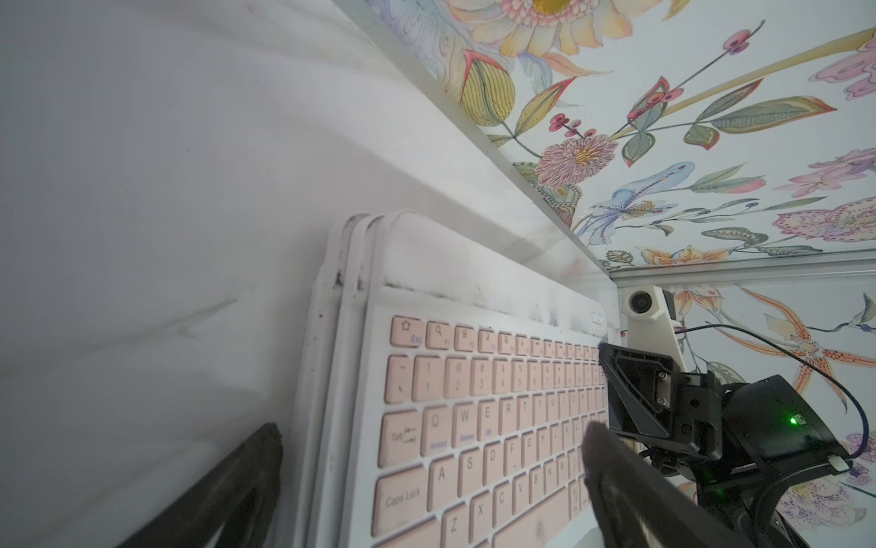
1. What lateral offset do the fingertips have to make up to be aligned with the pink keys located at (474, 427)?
My estimate is 1.6 centimeters right.
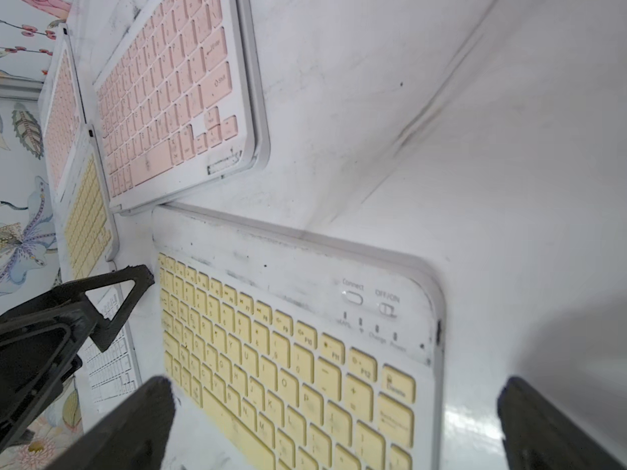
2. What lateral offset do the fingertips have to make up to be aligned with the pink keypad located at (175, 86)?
My estimate is 10.2 centimeters left.
